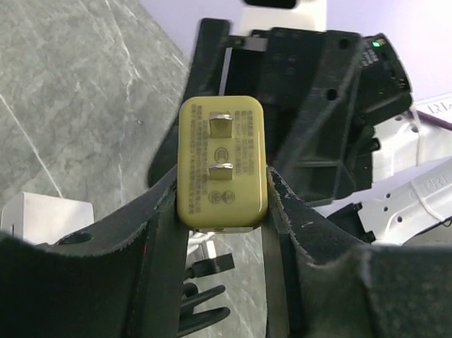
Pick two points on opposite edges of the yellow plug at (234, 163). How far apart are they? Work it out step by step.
Real span: about 2.6 cm
Edges: (178, 163), (265, 163)
Apparent span = 265 - 178 = 87 px
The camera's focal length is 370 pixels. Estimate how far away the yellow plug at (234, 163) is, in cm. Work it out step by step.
Depth = focal length * real span / apparent span = 370 * 2.6 / 87 = 11.1 cm
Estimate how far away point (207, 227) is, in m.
0.08
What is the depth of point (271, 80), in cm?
23.5
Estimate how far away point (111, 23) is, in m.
0.54
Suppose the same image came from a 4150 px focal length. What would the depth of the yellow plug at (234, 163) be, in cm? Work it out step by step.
Depth = focal length * real span / apparent span = 4150 * 2.6 / 87 = 124.0 cm
